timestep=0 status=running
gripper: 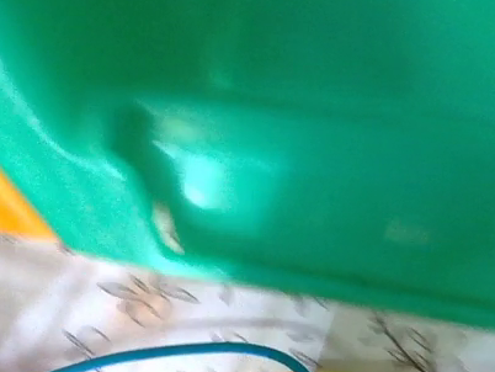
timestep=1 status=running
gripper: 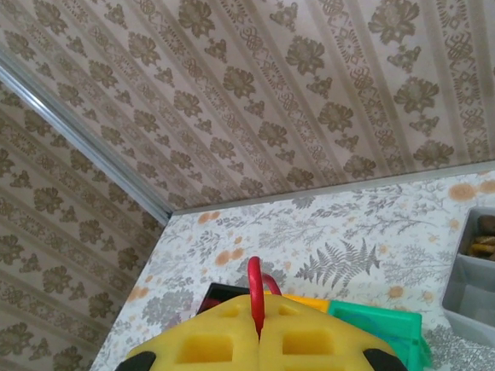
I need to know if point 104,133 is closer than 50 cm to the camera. no
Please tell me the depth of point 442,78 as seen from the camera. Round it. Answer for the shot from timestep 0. 8 cm
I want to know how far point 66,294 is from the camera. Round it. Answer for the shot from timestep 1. 82 cm
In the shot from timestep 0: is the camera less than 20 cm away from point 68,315 yes
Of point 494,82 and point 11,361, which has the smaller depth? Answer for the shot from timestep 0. point 494,82
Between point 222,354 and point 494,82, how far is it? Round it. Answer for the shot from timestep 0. 7 cm
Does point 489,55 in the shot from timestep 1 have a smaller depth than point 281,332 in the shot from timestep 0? no
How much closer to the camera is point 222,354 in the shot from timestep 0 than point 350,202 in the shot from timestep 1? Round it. 58 cm
